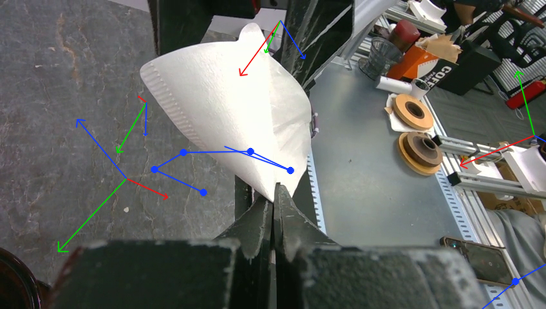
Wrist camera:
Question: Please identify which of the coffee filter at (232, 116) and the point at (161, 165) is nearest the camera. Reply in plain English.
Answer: Going with the coffee filter at (232, 116).

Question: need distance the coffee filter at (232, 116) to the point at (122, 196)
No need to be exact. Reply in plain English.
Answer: They're about 0.34 meters apart.

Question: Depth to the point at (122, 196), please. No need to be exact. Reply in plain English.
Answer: 0.38 meters from the camera.

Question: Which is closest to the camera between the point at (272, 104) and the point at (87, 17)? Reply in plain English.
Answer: The closer one is the point at (272, 104).

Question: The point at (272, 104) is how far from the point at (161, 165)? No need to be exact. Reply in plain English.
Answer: Roughly 0.34 meters in a straight line.

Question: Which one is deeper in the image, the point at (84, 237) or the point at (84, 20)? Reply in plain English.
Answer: The point at (84, 20) is the more distant one.

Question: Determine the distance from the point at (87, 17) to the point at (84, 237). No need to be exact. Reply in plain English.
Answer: About 0.44 meters, straight-line.

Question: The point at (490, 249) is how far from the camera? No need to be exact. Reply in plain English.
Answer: Maybe 0.59 meters.

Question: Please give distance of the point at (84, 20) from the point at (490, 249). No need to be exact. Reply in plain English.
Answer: I get 0.94 meters.

